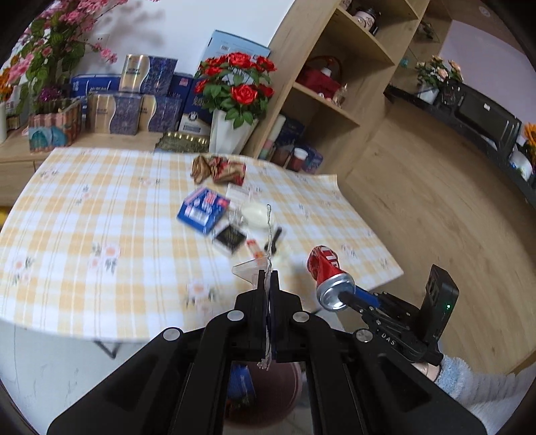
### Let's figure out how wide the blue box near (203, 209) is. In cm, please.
8.8 cm.

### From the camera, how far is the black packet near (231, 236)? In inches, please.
16.3 in.

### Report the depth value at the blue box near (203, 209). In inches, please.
16.1 in.

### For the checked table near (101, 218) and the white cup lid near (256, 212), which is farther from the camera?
The white cup lid.

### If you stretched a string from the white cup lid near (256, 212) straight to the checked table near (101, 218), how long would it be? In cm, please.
36.9 cm.

